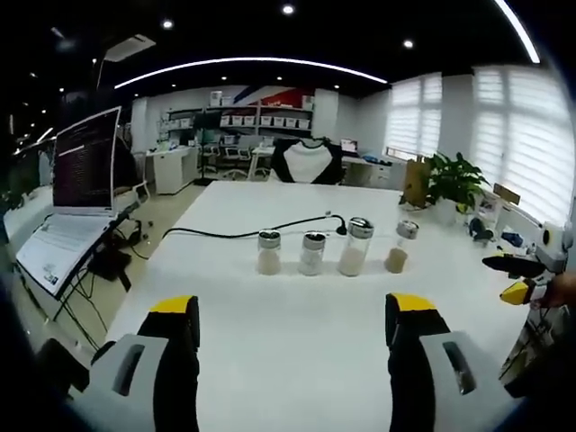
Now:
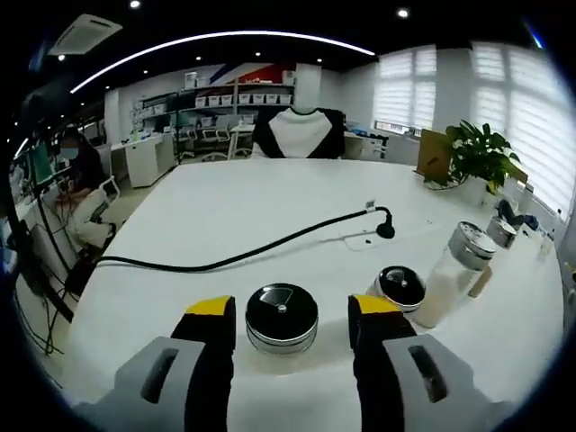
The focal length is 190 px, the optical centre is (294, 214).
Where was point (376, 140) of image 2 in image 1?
[384, 167]
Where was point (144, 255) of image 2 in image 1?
[202, 230]
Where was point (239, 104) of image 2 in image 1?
[261, 126]
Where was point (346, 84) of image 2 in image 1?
[361, 110]
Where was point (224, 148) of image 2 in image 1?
[245, 166]
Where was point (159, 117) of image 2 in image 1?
[185, 130]
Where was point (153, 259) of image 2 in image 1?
[208, 232]
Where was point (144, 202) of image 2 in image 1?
[194, 204]
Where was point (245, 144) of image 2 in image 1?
[264, 164]
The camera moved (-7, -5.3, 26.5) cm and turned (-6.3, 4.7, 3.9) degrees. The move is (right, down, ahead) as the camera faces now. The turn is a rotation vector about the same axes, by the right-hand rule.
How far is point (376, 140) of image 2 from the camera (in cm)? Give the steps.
In image 1: (384, 167)
Lens distortion: too large to triangulate
Depth ≈ 271.6 cm
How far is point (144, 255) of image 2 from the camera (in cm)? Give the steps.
In image 1: (202, 230)
Lens distortion: too large to triangulate
Depth ≈ 23.1 cm
